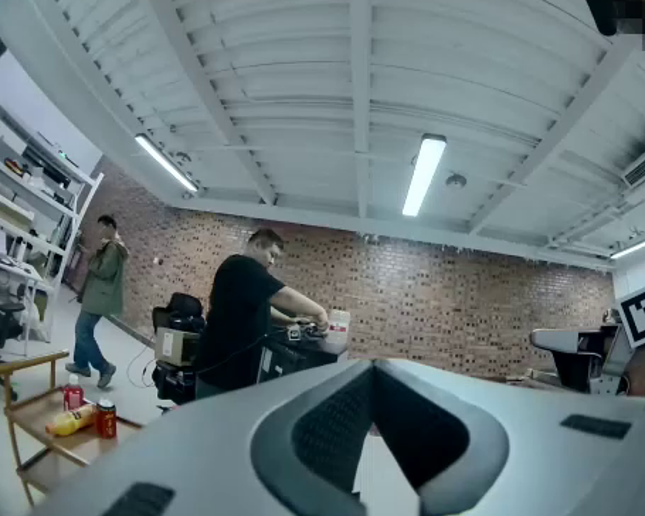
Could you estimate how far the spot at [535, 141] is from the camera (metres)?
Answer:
1.788 m
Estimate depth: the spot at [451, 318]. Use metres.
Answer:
4.139 m
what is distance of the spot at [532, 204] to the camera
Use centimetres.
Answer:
288.4 cm
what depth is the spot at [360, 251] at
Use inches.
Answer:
200.9 in
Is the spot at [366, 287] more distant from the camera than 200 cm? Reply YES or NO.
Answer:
YES
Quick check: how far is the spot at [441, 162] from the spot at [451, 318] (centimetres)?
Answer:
336.9 cm
